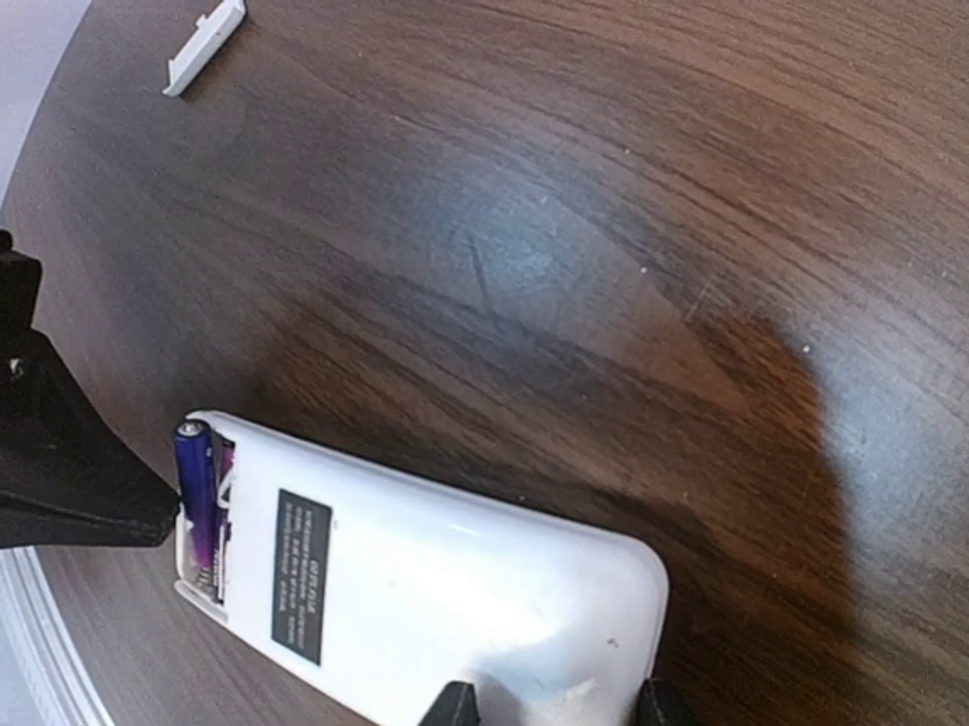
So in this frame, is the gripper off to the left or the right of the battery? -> right
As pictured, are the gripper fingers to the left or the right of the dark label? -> right
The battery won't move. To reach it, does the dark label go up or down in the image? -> up
